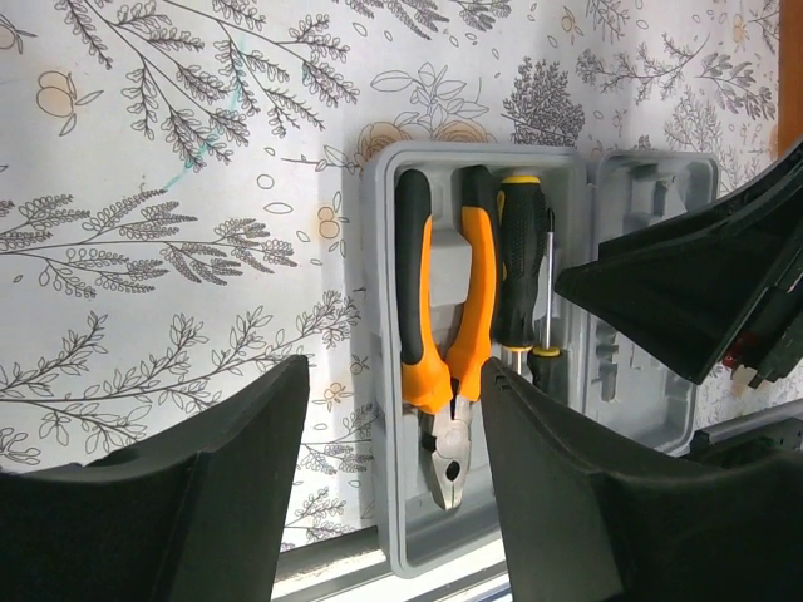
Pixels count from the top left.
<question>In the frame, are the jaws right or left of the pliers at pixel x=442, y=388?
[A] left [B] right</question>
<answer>A</answer>
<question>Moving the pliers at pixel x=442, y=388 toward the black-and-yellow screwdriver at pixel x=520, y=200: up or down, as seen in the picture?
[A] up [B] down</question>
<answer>A</answer>
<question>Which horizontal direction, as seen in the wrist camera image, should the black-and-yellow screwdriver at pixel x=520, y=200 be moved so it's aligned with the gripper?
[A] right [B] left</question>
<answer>B</answer>
